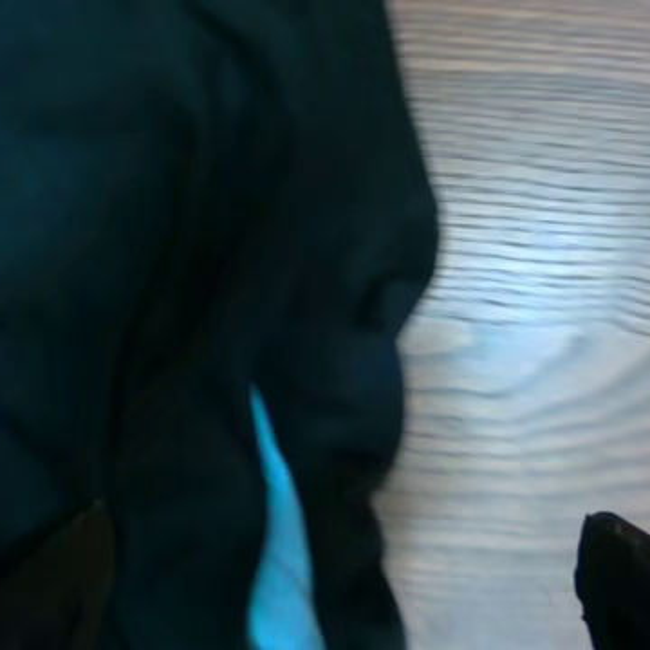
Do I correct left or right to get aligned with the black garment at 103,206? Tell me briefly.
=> To reach the black garment at 103,206, the hand has to go left.
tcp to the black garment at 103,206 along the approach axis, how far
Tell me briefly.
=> To be level with the black garment at 103,206, the gripper must still advance 4.5 inches.
